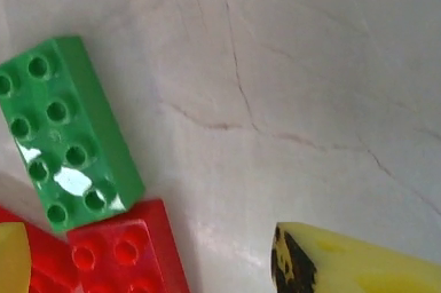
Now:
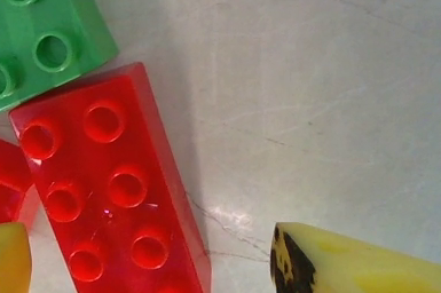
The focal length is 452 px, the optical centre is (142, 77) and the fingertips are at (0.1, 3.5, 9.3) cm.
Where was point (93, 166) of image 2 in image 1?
[119, 279]
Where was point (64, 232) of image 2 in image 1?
out of view
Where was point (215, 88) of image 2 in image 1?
[213, 223]
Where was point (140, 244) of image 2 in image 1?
out of view
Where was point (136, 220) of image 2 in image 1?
out of view
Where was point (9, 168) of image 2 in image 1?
[64, 270]
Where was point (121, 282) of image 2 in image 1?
out of view
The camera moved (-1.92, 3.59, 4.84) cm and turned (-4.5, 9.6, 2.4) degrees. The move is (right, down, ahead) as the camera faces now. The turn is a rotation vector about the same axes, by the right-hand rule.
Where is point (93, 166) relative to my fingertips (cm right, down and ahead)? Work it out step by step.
In image 1: (119, 279)
Lens distortion: small
With the camera's turn undone = (119, 279) rotated by (4.5, -9.6, -2.4) degrees = (51, 244)
Parallax in y = 244 − 166 = 78 px
Pixels from centre = 244 − 77 = 167 px
Depth = (focal length × move down − pixels from centre × move ahead) ÷ parallax = (452 × 3.59 − 167 × 4.84) ÷ 78 = (1622.68 − 808.28) ÷ 78 = 814.4 ÷ 78 = 10.4 cm
Right of the camera = (x − centre x) × depth ÷ focal length = (93 − 142) × 10.4 ÷ 452 = -1.1 cm
Down from the camera = (y − centre y) × depth ÷ focal length = (166 − 77) × 10.4 ÷ 452 = 2.0 cm
From the fingertips = (right, down, depth) − fingertips = (-1.1, 2.0, 10.4) − (0.1, 3.5, 9.3) = (-1.2, -1.5, 1.1) cm
Is that point where the fingertips would close? no
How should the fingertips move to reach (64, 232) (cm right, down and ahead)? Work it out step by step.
In image 1: out of view, so can't triangulate
Depth by eye ≈ 11.0 cm
Right of the camera = (x − centre x) × depth ÷ focal length = (64 − 142) × 11.0 ÷ 452 = -1.9 cm
Down from the camera = (y − centre y) × depth ÷ focal length = (232 − 77) × 11.0 ÷ 452 = 3.8 cm
From the fingertips = (right, down, depth) − fingertips = (-1.9, 3.8, 11.0) − (0.1, 3.5, 9.3) = (-2.0, 0.3, 1.7) cm
Is that point where the fingertips would close? maybe
